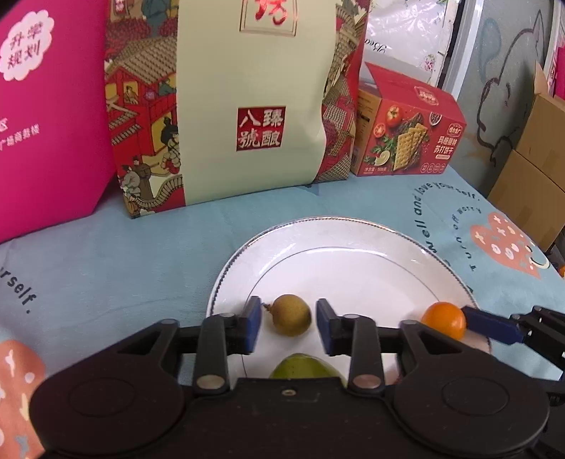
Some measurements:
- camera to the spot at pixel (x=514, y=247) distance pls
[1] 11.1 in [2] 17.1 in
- [1]
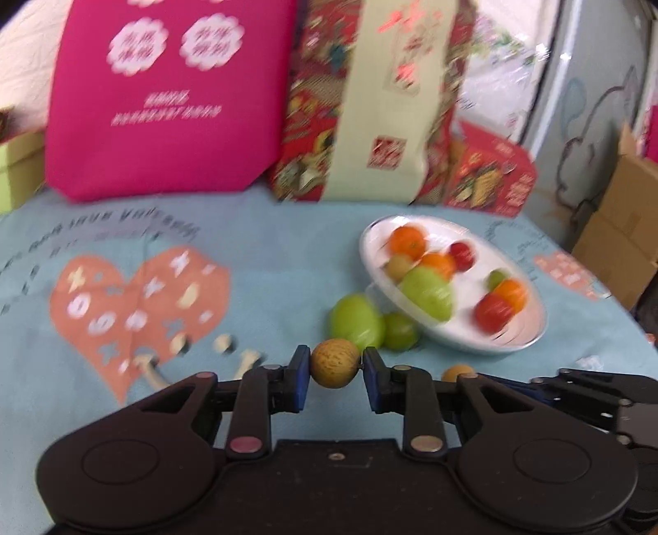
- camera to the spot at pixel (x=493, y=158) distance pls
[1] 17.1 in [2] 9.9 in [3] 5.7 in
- [1]
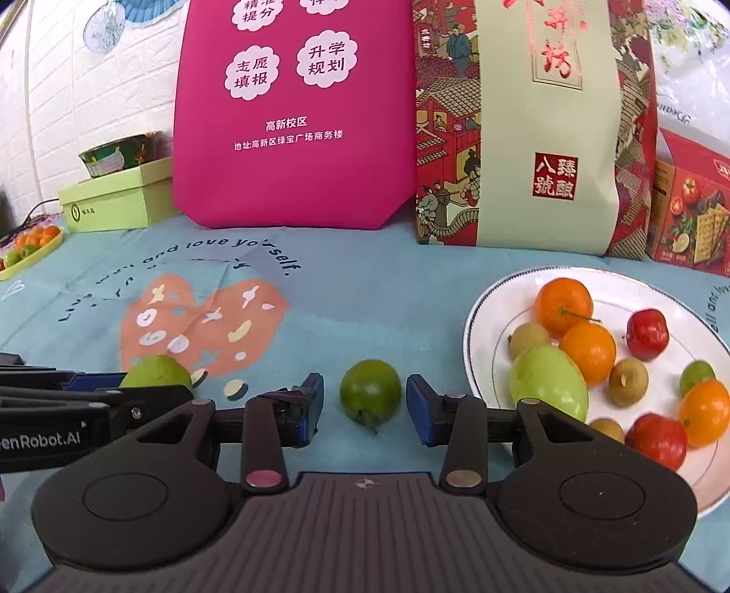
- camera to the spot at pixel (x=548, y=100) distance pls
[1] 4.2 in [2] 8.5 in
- [2]
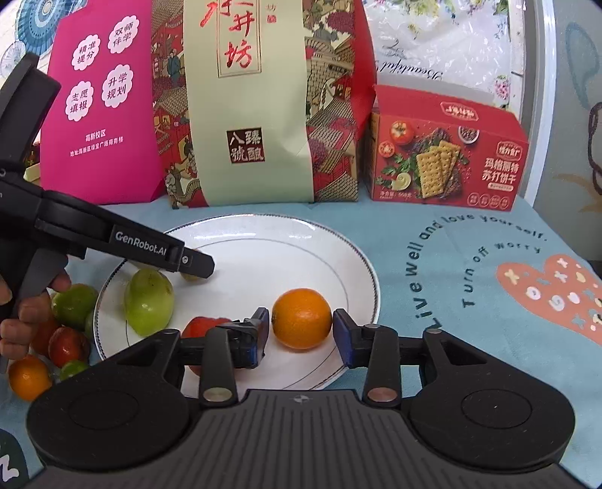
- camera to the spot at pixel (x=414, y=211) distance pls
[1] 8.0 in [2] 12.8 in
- [2]
